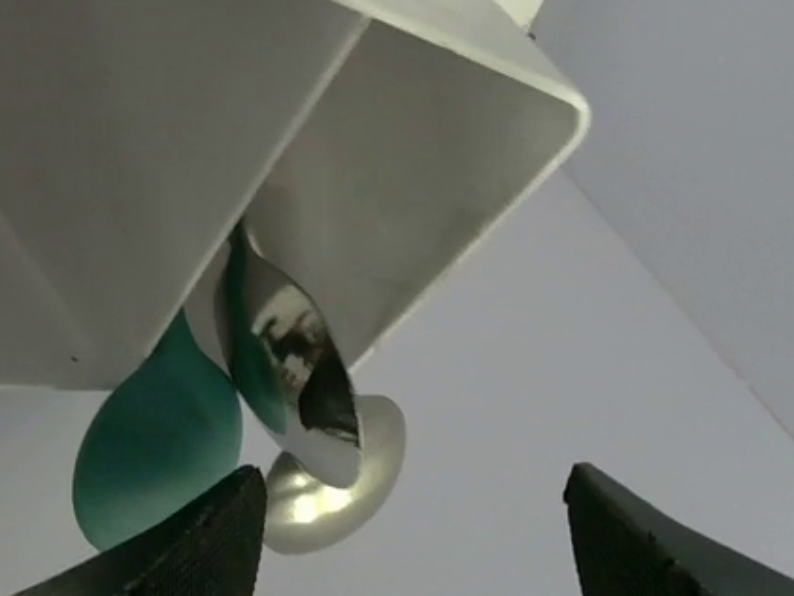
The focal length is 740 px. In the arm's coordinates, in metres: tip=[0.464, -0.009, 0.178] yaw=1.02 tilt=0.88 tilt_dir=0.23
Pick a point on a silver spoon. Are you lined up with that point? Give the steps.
Silver spoon: pixel (287, 368)
Spot straight below the gripper: (319, 335)
Offset right in the image ≈ -0.009 m
Offset up in the image ≈ 0.001 m
Image right, in the arm's axes = (cos(yaw), sin(yaw)) = (cos(1.02), sin(1.02)) = (0.523, 0.852)
Image up, in the arm's axes = (-sin(yaw), cos(yaw)) = (-0.852, 0.523)
Move = offset right × image right + offset up × image up = -0.009 × (0.523, 0.852) + 0.001 × (-0.852, 0.523) = (-0.006, -0.007) m
Target = tip + move = (0.464, -0.009) + (-0.006, -0.007) = (0.458, -0.016) m
Distance to move = √((-0.006)² + (-0.007)²) = 0.009 m
Lined up (within 0.02 m)? 0.009 < 0.02, so yes
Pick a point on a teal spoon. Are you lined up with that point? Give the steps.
Teal spoon: pixel (163, 438)
Spot straight below the gripper: (319, 335)
Offset right in the image ≈ -0.037 m
Offset up in the image ≈ 0.002 m
Image right, in the arm's axes = (cos(yaw), sin(yaw)) = (cos(1.02), sin(1.02)) = (0.523, 0.852)
Image up, in the arm's axes = (-sin(yaw), cos(yaw)) = (-0.852, 0.523)
Move = offset right × image right + offset up × image up = -0.037 × (0.523, 0.852) + 0.002 × (-0.852, 0.523) = (-0.021, -0.030) m
Target = tip + move = (0.464, -0.009) + (-0.021, -0.030) = (0.443, -0.039) m
Distance to move = √((-0.021)² + (-0.030)²) = 0.037 m
Lined up (within 0.02 m)? 0.037 ≥ 0.02, so no
